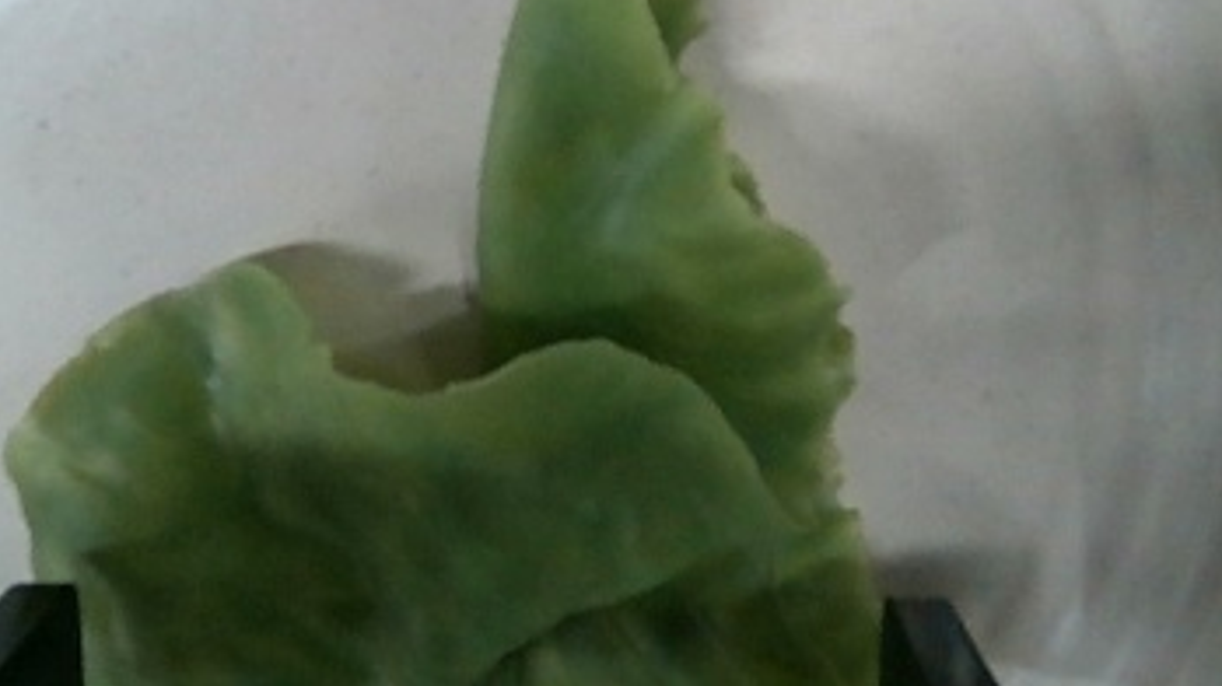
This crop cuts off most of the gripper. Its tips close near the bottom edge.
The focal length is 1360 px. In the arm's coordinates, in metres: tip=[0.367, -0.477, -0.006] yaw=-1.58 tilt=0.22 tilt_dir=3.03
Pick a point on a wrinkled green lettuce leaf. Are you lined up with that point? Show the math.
Wrinkled green lettuce leaf: pixel (481, 673)
Spot straight below the gripper: (482, 660)
Offset right in the picture ≈ 0.001 m
Offset up in the picture ≈ 0.010 m
Picture right, in the arm's axes = (cos(yaw), sin(yaw)) = (cos(-1.58), sin(-1.58)) = (-0.009, -1.000)
Picture up, in the arm's axes = (-sin(yaw), cos(yaw)) = (1.000, -0.009)
Move = offset right × picture right + offset up × picture up = 0.001 × (-0.009, -1.000) + 0.010 × (1.000, -0.009) = (0.010, -0.001) m
Goal = tip + move = (0.367, -0.477) + (0.010, -0.001) = (0.377, -0.478) m
Length of the move = √(0.010² + (-0.001)²) = 0.010 m
Lined up (within 0.02 m)? 0.010 < 0.02, so yes
